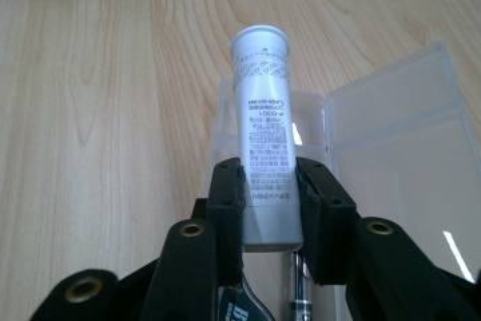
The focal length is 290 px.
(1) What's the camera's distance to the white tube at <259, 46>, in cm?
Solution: 9.5 centimetres
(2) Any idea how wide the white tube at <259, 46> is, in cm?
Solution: 1.7 centimetres
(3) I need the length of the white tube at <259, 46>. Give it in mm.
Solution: 73 millimetres
